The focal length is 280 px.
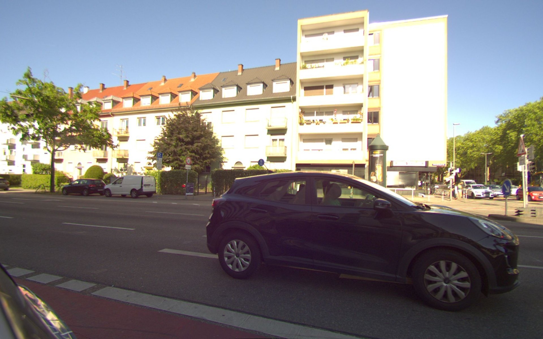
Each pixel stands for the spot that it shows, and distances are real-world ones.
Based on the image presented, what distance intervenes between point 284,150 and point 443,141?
1598 centimetres

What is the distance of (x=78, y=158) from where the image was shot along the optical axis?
139 feet

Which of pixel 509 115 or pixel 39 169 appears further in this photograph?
pixel 509 115

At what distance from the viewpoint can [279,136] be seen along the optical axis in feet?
102

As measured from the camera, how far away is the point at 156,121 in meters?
37.8

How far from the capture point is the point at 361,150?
94.2 feet

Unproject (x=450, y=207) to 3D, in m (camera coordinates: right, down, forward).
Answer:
(2.46, 0.51, 3.80)

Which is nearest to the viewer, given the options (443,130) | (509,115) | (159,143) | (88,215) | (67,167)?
(88,215)

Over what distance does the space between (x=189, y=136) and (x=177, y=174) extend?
5.15m

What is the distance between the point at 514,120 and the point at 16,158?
340 ft

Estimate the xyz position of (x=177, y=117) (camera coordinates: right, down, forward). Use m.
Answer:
(-10.05, -5.54, 31.56)

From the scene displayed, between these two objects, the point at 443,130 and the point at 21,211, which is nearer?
the point at 21,211

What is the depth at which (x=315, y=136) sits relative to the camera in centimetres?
3010

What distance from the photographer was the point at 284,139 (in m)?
30.9

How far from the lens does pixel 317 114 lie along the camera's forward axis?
3029cm

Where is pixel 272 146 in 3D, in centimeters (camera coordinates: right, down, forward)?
(61, -245, 3164)

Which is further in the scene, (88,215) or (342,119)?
(342,119)

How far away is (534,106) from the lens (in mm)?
68331

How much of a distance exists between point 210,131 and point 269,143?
7.83 meters

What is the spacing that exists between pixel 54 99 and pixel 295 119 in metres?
22.7

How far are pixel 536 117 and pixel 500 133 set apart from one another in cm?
1272

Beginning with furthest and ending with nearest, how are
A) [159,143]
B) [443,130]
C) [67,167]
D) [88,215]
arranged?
[67,167]
[159,143]
[443,130]
[88,215]

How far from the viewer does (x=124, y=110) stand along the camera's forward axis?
3916 centimetres
